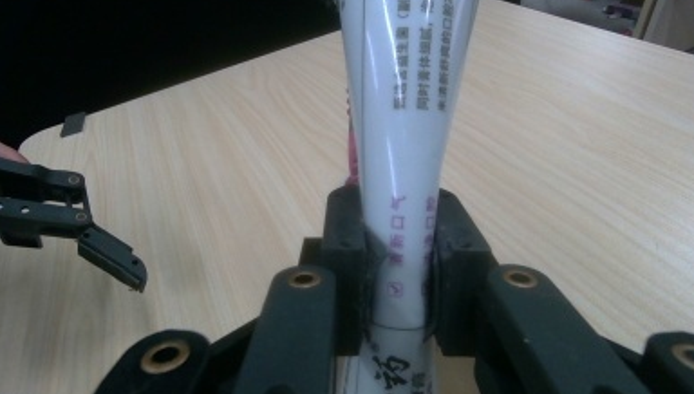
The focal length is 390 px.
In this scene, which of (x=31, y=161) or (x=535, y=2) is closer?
(x=31, y=161)

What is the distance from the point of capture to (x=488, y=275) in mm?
73

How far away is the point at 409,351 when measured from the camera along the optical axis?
84mm

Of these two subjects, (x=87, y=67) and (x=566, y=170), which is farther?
(x=87, y=67)

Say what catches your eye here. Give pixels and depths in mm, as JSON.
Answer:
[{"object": "toothpaste tube", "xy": [412, 109], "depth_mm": 73}]

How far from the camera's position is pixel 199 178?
12.71 inches

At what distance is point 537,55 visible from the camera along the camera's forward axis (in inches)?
15.42

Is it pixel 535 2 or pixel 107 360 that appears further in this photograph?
pixel 535 2

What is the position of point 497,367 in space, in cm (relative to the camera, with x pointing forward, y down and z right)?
(6.7, 2.9, 2.6)

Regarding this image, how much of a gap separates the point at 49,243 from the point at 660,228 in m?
0.407

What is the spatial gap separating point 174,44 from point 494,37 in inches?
16.76

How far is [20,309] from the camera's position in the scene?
0.820 ft

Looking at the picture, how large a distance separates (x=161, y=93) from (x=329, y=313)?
46.1cm

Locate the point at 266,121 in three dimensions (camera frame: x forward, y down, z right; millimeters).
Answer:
(371, -71, -76)

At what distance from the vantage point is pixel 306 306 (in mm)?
63

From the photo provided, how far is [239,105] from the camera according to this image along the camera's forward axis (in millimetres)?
400

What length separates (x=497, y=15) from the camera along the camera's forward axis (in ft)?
1.562

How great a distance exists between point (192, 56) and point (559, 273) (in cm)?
54.6
